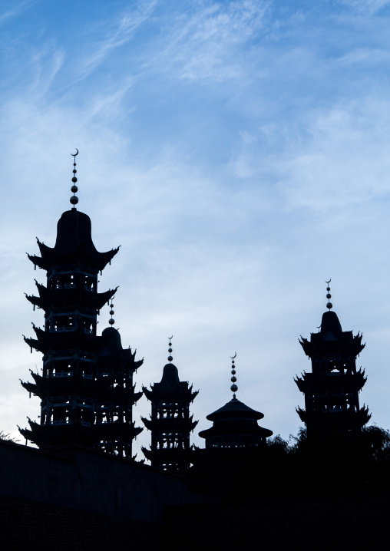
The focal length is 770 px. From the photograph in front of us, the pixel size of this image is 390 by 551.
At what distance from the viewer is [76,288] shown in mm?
68062

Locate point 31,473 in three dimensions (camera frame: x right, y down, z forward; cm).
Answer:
(-480, 581, 2278)

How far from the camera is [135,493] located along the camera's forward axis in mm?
27406

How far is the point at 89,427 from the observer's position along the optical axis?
64.8 metres

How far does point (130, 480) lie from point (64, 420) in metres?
39.6

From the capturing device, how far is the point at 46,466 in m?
23.4

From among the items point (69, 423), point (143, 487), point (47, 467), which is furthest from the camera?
point (69, 423)

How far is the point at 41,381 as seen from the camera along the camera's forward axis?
65688mm

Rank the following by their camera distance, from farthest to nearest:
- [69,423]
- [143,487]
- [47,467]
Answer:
[69,423] → [143,487] → [47,467]

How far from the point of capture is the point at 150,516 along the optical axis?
2806 centimetres

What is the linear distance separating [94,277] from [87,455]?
4566cm

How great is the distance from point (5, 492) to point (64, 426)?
42.8 m

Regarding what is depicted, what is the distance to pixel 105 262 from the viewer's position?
232 feet

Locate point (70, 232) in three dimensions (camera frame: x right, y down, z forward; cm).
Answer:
(-1156, -402, 7175)

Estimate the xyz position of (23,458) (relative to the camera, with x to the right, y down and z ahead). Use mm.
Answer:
(-5012, 5348, 22625)

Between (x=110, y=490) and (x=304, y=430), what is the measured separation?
37.1 metres

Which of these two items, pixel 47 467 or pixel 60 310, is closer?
pixel 47 467

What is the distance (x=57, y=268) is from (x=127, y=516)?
44819 millimetres

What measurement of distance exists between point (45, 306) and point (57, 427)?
11231 mm

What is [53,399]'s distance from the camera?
215 ft

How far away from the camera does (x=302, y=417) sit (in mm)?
79688

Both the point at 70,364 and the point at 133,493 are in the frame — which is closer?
the point at 133,493
